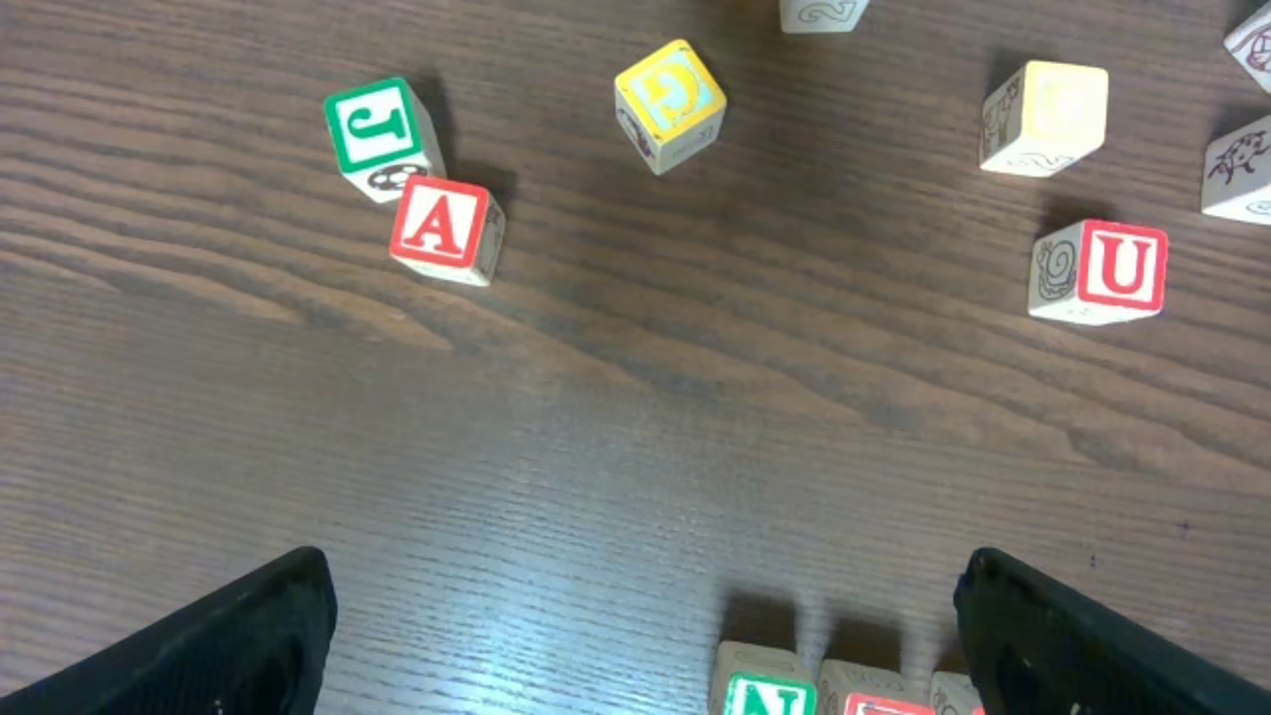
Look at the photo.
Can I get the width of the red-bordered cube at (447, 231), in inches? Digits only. 1.4
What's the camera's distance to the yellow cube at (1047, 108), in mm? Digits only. 227
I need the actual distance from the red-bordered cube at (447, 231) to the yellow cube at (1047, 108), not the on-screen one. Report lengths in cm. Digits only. 21.6
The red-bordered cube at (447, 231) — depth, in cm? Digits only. 22.2
